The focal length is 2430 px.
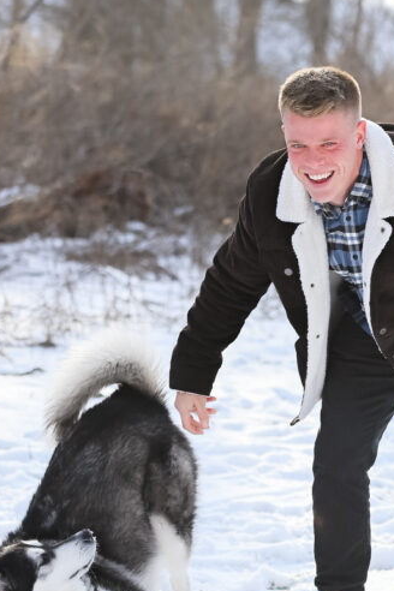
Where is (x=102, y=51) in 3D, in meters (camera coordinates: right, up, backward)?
(-0.83, 2.15, -21.30)

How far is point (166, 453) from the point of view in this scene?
8.25 metres

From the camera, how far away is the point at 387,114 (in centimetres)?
2274

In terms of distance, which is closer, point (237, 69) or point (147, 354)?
point (147, 354)

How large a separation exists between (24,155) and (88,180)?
1.97 feet

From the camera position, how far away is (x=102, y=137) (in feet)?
65.6

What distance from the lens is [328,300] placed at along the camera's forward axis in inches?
277

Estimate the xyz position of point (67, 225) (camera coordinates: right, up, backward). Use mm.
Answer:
(-1009, 550, -18993)

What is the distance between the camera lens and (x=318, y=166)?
21.2ft

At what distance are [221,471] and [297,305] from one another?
427 centimetres

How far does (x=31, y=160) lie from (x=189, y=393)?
38.9 ft

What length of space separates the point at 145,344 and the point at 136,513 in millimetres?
703

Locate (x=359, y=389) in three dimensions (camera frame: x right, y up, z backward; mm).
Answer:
(489, -283, -7294)

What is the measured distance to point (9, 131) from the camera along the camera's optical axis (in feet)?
61.7

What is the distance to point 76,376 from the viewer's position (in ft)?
27.1

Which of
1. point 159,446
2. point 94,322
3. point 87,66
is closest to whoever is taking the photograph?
point 159,446

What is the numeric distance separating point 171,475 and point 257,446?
4060mm

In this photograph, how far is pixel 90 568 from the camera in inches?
296

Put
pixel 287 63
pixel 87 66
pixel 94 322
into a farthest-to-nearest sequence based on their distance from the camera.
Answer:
pixel 287 63, pixel 87 66, pixel 94 322

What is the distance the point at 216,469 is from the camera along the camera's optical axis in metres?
11.5

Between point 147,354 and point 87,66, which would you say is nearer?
point 147,354

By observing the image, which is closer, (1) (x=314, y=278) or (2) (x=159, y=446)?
(1) (x=314, y=278)

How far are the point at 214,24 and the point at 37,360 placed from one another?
1282 cm
